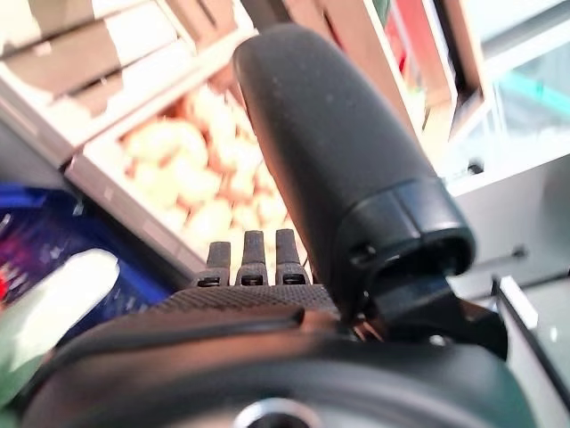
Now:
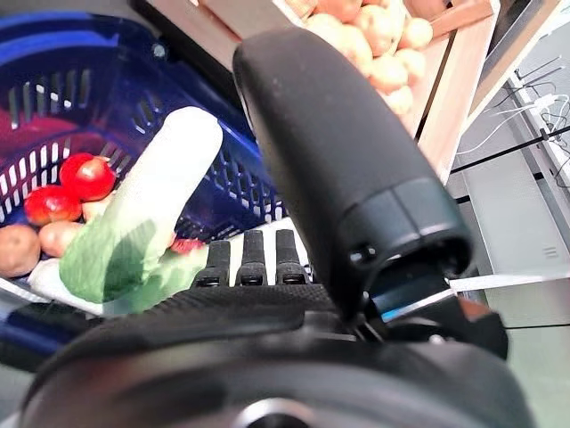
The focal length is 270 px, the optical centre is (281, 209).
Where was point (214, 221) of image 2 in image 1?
hidden
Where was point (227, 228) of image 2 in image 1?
hidden
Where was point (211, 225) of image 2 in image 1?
hidden
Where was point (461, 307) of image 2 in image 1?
on the gripper
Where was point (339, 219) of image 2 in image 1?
on the gripper
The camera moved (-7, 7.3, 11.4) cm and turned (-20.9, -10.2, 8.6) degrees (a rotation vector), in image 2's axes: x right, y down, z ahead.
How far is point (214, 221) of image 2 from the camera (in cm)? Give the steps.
Same point in image 1: hidden, so can't triangulate
Depth ≈ 44.9 cm
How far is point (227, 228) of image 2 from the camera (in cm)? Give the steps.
Same point in image 1: hidden, so can't triangulate
Depth ≈ 45.6 cm
